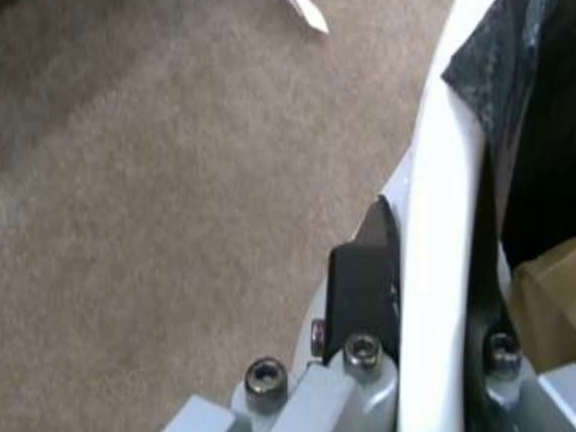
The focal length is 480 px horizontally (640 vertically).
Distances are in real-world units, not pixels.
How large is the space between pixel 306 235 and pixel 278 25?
215mm

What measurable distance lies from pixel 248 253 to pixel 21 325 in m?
0.189

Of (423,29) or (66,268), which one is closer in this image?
(66,268)

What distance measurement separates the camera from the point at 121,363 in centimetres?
41.9

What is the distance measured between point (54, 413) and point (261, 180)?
0.236m

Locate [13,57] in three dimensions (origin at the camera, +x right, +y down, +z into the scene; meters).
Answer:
(-0.271, -0.118, 0.524)

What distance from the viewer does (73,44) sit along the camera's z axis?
540 mm

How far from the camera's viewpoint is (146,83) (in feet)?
1.747

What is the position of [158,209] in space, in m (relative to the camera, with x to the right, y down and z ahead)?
(-0.121, -0.004, 0.478)

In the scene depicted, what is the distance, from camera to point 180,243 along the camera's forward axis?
467mm

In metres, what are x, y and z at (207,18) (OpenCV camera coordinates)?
(-0.090, -0.171, 0.579)

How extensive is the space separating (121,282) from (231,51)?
0.233 metres

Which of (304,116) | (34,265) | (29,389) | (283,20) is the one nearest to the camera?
(29,389)

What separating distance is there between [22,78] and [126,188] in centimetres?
14.0

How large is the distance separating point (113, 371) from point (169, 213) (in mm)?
119

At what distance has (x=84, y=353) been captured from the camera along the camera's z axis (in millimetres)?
419

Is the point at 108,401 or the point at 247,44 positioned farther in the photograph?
the point at 247,44

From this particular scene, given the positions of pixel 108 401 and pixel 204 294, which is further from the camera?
pixel 204 294

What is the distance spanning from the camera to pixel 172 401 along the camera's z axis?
0.411 metres

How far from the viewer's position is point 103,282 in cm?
44.4

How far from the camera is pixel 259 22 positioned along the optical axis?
0.587 m

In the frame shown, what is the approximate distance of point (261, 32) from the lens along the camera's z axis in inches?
22.89

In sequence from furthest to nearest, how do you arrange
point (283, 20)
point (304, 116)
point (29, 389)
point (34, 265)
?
point (283, 20) > point (304, 116) > point (34, 265) > point (29, 389)
